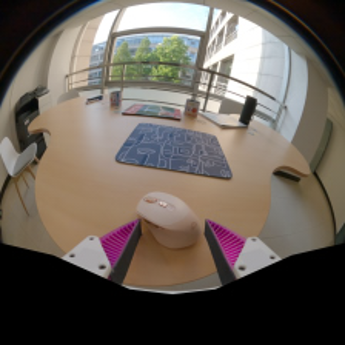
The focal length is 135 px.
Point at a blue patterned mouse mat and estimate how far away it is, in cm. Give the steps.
Pixel: (173, 149)
Endpoints: (125, 141), (223, 156)
Span in the image = √((223 - 125)² + (156 - 141)²) = 99 px
Actual span ≈ 29.5 cm
Distance = focal length × actual span / span in the image = 135 × 29.5 / 99 = 40.2 cm
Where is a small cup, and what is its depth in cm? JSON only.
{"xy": [191, 106], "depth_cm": 60.5}
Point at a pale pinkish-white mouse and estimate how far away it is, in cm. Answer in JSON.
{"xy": [169, 217], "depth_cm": 17.8}
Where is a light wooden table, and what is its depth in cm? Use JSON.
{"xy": [77, 177], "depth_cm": 24.6}
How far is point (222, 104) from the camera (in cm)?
138.9
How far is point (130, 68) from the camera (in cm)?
154.0
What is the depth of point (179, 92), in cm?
177.7
